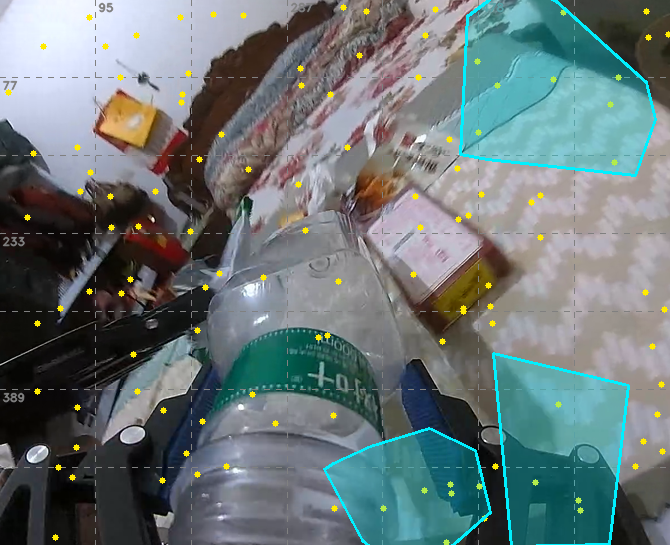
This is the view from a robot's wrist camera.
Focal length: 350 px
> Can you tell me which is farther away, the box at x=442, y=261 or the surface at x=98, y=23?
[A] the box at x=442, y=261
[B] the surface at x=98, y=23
[B]
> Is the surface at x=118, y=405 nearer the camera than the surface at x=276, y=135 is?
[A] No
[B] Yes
[B]
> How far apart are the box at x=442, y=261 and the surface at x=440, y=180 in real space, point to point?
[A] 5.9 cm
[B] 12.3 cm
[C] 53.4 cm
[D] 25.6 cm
[B]
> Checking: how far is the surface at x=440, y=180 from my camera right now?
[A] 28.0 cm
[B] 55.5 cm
[A]
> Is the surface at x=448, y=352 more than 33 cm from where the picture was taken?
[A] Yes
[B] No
[B]
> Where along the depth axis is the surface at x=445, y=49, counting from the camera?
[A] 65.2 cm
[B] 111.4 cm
[A]
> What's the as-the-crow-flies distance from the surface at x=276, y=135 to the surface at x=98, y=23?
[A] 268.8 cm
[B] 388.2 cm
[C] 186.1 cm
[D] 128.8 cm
[C]
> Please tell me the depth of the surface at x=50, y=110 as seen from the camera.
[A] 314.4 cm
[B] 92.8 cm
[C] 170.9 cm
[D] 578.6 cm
[C]
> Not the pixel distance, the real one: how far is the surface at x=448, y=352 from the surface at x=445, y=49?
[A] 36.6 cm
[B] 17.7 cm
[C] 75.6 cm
[C]
